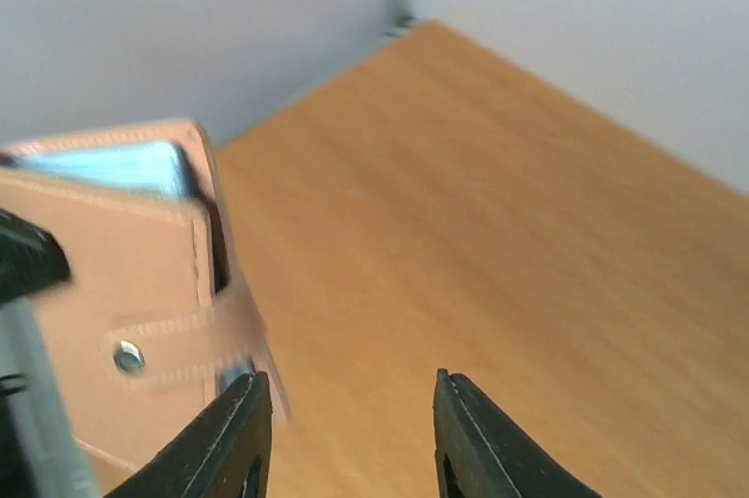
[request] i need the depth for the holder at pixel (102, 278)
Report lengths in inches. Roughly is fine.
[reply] 6 inches.
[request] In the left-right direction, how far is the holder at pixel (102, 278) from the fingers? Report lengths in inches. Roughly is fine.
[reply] Left: 3 inches.
